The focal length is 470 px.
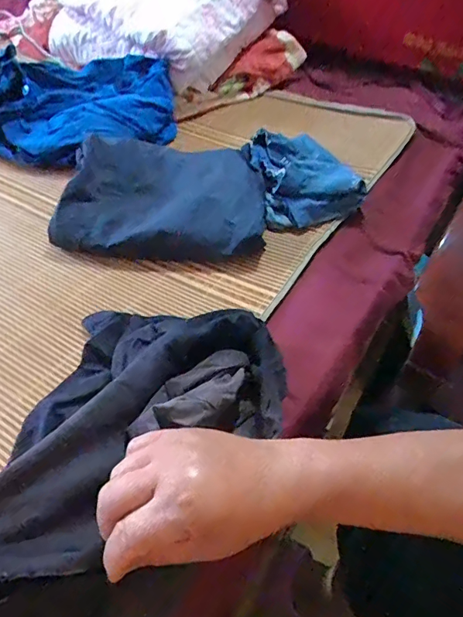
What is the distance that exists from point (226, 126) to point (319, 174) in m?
0.457

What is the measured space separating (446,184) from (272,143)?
1.069 ft

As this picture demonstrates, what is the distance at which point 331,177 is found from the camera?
26.63 inches

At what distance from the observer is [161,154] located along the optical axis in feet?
2.387

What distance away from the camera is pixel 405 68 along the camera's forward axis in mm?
934

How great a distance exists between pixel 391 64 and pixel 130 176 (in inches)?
25.88

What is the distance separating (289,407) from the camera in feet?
1.670

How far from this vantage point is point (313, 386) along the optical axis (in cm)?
55.0

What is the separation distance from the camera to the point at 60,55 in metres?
1.015

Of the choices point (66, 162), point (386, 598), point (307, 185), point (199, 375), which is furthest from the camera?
point (66, 162)

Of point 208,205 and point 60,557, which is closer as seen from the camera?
point 60,557

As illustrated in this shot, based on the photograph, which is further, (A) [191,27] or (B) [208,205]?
(A) [191,27]

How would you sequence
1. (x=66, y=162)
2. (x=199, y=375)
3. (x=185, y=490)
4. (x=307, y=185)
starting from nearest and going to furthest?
1. (x=185, y=490)
2. (x=199, y=375)
3. (x=307, y=185)
4. (x=66, y=162)

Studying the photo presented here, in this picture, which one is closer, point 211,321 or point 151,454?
point 151,454

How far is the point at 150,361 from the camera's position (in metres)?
0.387

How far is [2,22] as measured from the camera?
1.193m

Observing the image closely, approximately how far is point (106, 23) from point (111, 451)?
35.60 inches

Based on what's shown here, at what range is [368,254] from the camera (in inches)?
25.44

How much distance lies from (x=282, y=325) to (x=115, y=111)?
0.502 meters

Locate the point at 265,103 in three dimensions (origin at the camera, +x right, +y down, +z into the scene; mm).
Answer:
(73, -444, 1017)

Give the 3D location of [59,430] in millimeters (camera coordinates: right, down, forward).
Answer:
(-123, 87, 333)

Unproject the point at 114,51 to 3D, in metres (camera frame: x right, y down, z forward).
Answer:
(-0.239, -0.524, 0.954)

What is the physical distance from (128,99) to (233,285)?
0.441 metres
